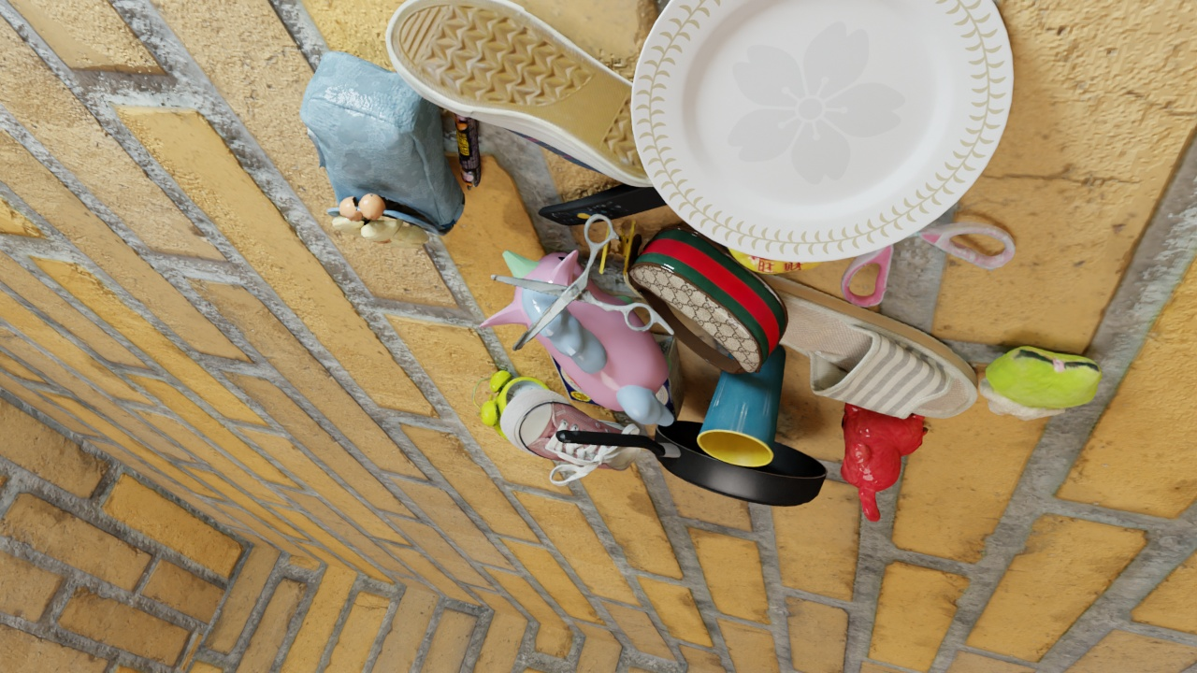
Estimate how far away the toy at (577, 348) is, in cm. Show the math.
Edges: (503, 255), (669, 388)
Real span across the view ≈ 21.0 cm
Apparent span = √((669 − 503)² + (388 − 255)²) = 213 px
Focal length ≈ 860 px
Depth = focal length × real span ÷ apparent span = 860 × 21.0 ÷ 213 = 84.8 cm
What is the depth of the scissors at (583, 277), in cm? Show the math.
Edges: (494, 280), (607, 217)
Real span across the view ≈ 11.5 cm
Apparent span = √((607 − 494)² + (280 − 217)²) = 129 px
Depth = focal length × real span ÷ apparent span = 860 × 11.5 ÷ 129 = 76.7 cm
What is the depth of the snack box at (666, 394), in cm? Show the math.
Edges: (567, 395), (683, 373)
Real span across the view ≈ 14.0 cm
Apparent span = √((683 − 567)² + (395 − 373)²) = 118 px
Depth = focal length × real span ÷ apparent span = 860 × 14.0 ÷ 118 = 102.0 cm
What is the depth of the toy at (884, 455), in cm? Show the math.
Edges: (874, 411), (874, 522)
Real span across the view ≈ 11.9 cm
Apparent span = 522 − 411 = 111 px
Depth = focal length × real span ÷ apparent span = 860 × 11.9 ÷ 111 = 92.2 cm
